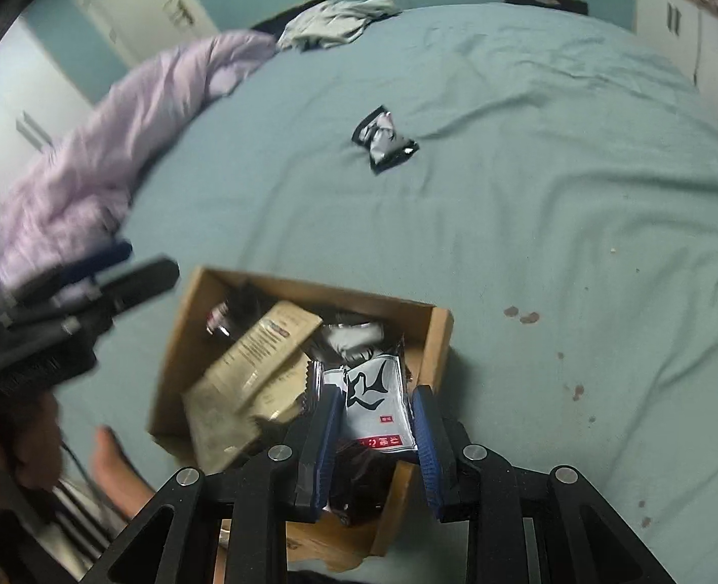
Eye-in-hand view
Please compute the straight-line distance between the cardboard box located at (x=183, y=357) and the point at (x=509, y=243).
10.0 inches
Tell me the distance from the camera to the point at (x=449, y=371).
7.7 inches
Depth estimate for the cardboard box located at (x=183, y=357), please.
7.6 inches
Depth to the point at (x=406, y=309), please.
6.6 inches
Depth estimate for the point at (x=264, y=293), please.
8.2 inches
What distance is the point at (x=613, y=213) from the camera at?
7.7 inches
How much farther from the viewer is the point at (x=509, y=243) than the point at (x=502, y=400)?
1.7 inches
